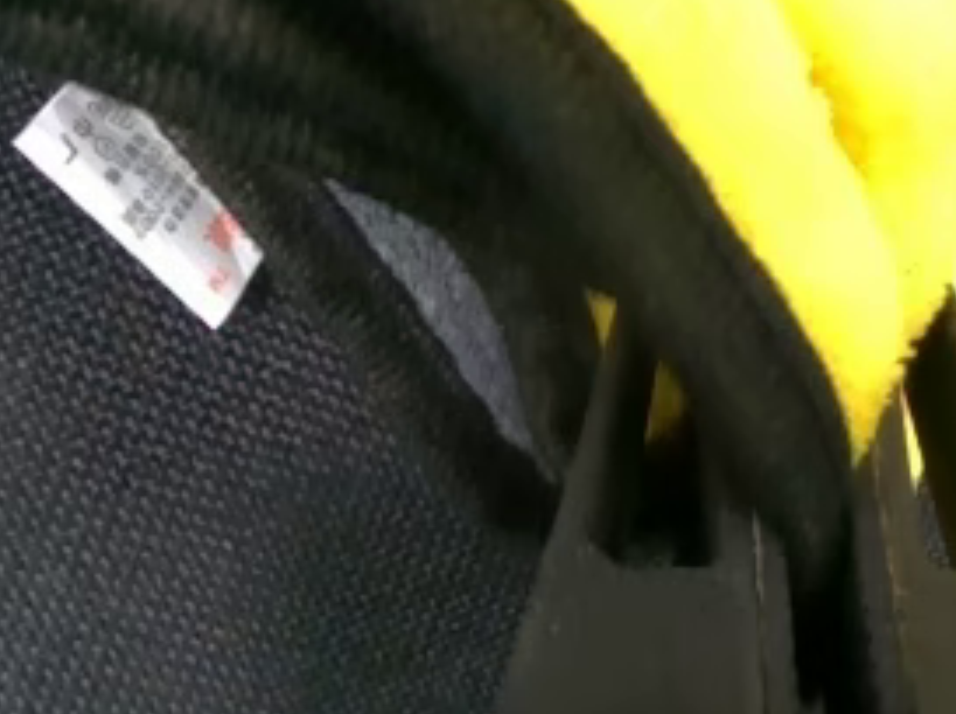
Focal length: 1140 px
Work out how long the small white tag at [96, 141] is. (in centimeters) 2.3
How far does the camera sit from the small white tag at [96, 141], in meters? 0.104
